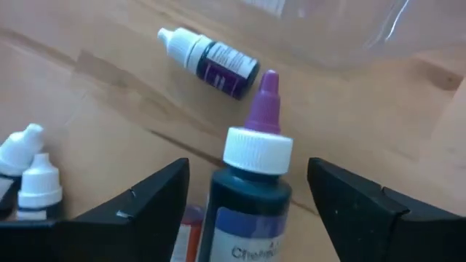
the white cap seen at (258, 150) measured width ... 1.5 centimeters
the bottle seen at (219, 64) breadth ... 1.6 centimeters
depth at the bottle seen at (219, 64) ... 9.9 centimeters
